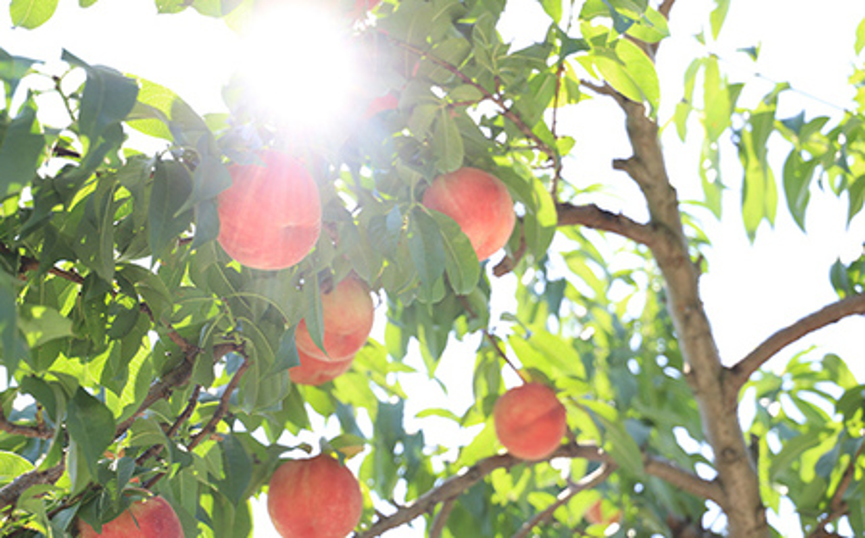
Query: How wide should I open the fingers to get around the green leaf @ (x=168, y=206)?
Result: Approximately 2.6 cm.
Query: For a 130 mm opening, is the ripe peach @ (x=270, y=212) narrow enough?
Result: Yep
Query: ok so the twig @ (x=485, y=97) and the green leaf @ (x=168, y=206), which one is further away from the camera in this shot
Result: The twig is the more distant one.
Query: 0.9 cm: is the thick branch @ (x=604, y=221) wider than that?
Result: Yep
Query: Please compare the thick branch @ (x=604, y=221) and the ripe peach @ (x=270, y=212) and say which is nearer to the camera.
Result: the ripe peach
